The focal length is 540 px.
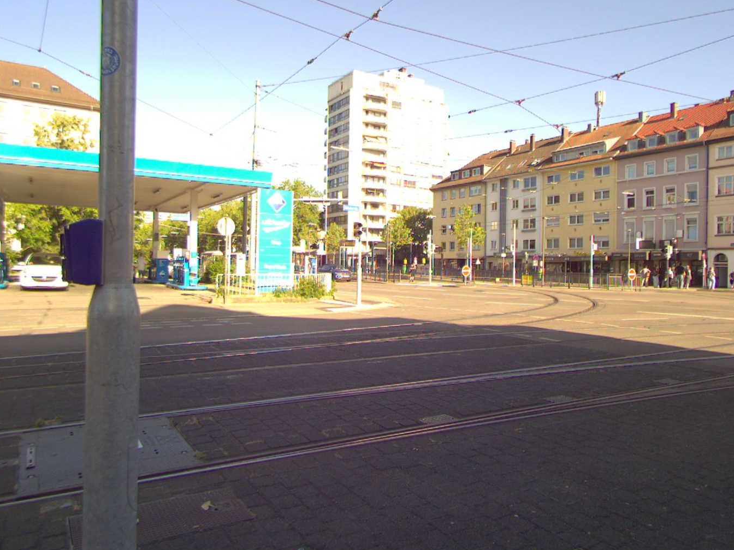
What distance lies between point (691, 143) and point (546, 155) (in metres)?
19.3

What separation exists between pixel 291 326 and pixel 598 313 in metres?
8.74

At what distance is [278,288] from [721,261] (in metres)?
53.0

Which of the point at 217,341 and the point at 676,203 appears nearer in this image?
the point at 217,341

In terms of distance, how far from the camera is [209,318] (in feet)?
43.2

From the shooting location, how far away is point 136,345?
27.1ft

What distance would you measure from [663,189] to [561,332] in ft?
189

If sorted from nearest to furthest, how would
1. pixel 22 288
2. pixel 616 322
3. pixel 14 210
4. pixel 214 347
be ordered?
pixel 214 347 < pixel 616 322 < pixel 22 288 < pixel 14 210

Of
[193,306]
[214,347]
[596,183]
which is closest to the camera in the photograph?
[214,347]

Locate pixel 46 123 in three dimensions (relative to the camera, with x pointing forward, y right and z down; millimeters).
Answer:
(54448, -33403, -15139)

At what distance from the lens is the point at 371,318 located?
13243mm

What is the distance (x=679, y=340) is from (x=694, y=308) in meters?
8.17

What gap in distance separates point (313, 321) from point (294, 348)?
162 inches

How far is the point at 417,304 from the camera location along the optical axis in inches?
716

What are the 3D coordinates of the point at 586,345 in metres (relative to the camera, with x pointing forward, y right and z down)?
(9.28, 3.71, 1.14)

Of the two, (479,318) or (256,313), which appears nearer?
(479,318)

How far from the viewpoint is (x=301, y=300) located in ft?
60.4

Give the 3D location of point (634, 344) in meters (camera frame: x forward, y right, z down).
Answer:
(9.32, 4.52, 1.13)

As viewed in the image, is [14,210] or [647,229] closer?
[14,210]

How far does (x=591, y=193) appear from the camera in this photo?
6700 cm

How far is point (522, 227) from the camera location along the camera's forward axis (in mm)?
75853

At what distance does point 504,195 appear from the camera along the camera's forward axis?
78.4 m

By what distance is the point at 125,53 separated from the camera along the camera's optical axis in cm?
165
